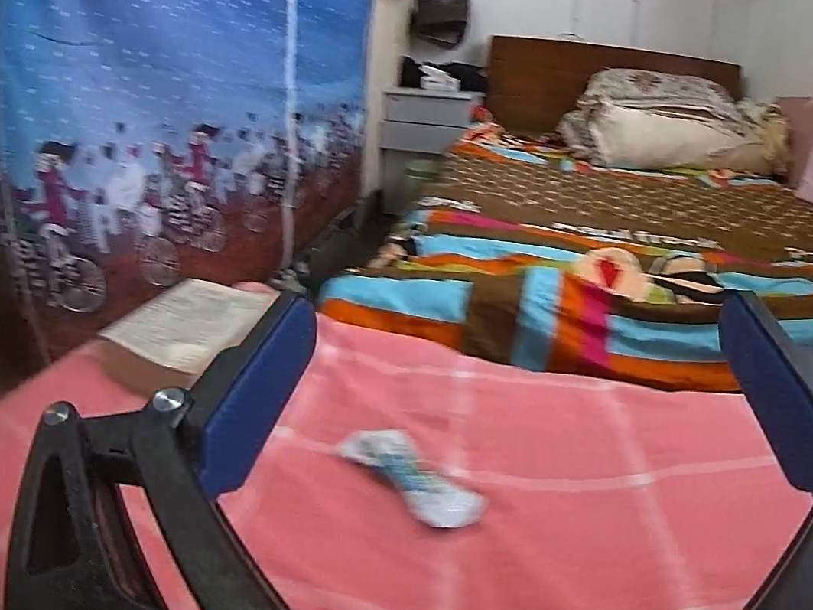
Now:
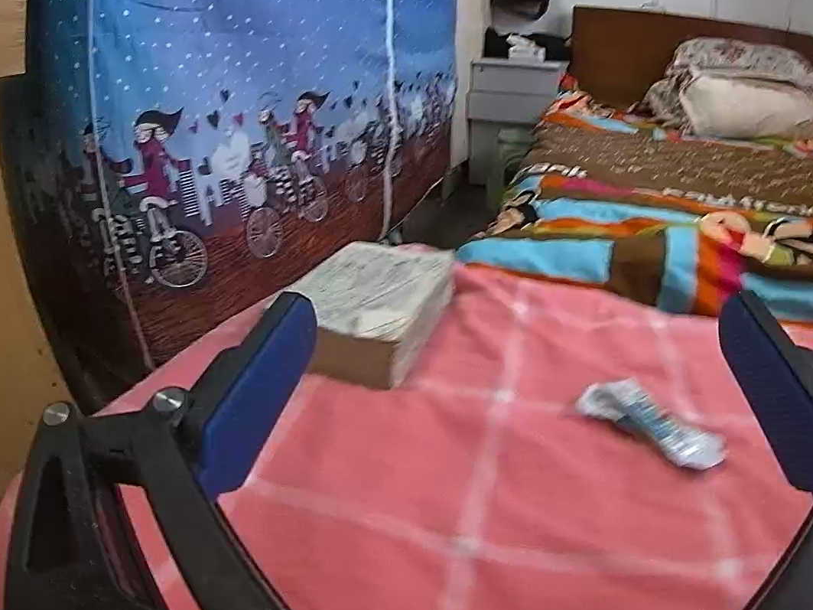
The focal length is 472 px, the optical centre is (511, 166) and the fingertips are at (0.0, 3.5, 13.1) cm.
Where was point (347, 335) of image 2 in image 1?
[155, 363]
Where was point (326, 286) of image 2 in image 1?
[154, 319]
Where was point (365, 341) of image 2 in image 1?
[168, 371]
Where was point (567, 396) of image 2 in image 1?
[339, 439]
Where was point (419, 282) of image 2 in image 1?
[230, 321]
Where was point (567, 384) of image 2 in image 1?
[346, 427]
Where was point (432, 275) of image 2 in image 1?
[245, 315]
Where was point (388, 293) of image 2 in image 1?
[200, 329]
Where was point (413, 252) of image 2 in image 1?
[242, 292]
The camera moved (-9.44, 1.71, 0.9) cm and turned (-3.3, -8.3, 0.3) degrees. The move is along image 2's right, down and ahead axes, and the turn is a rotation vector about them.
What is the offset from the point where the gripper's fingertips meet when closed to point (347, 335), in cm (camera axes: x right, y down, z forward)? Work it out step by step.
Match in image 1: (155, 363)
Lens distortion: too large to triangulate
Depth by eye ≈ 23.2 cm
Right of the camera ≈ -8.9 cm
Down from the camera ≈ 9.1 cm
From the fingertips = (right, down, depth) − fingertips = (-8.9, 9.1, 23.2) − (0.0, 3.5, 13.1) = (-8.9, 5.6, 10.1) cm
Between the fingers? no
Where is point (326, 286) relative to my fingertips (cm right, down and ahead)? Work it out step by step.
Match in image 1: (154, 319)
Lens distortion: too large to triangulate
Depth by eye ≈ 27.8 cm
Right of the camera ≈ -11.8 cm
Down from the camera ≈ 7.7 cm
From the fingertips = (right, down, depth) − fingertips = (-11.8, 7.7, 27.8) − (0.0, 3.5, 13.1) = (-11.8, 4.2, 14.7) cm
Between the fingers? no
